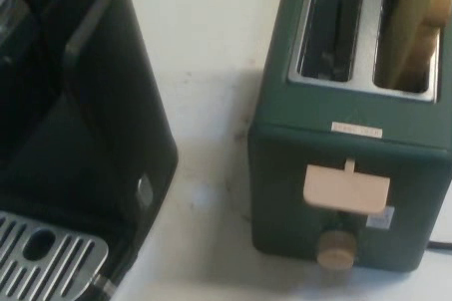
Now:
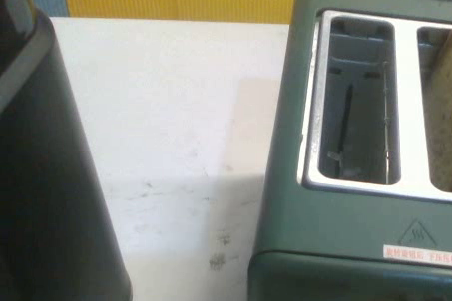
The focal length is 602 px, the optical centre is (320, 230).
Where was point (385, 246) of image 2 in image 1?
[333, 123]
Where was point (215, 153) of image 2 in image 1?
[241, 49]
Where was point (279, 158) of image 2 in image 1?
[272, 62]
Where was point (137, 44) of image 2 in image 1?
out of view
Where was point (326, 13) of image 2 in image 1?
out of view
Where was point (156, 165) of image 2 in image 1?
[194, 58]
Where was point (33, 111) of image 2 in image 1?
[112, 26]
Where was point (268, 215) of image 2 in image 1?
[261, 101]
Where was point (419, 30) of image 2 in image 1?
out of view
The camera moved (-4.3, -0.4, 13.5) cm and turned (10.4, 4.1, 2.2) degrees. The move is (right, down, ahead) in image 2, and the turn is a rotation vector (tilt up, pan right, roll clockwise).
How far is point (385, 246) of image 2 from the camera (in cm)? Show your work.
Match in image 1: (333, 123)
Lens distortion: small
With the camera's turn undone = (333, 123) rotated by (-10.4, -4.1, -2.2) degrees = (288, 234)
Shift in x = 288 - 385 = -97 px
Pixels from centre = 288 - 320 = -32 px
Depth = (focal length * move right - pixels from centre * move ahead) / shift = (602 * (-4.3) - (-32) * 13.5) / (-97) = (-2588.6 - (-432)) / (-97) = -2156.6 / (-97) = 22.2 cm
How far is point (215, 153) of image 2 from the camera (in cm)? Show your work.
Match in image 1: (241, 49)
Lens distortion: small
With the camera's turn undone = (241, 49) rotated by (-10.4, -4.1, -2.2) degrees = (196, 166)
Shift in x = 196 - 215 = -19 px
Pixels from centre = 196 - 320 = -124 px
Depth = (focal length * move right - pixels from centre * move ahead) / shift = (602 * (-4.3) - (-124) * 13.5) / (-19) = (-2588.6 - (-1674)) / (-19) = -914.6 / (-19) = 48.1 cm
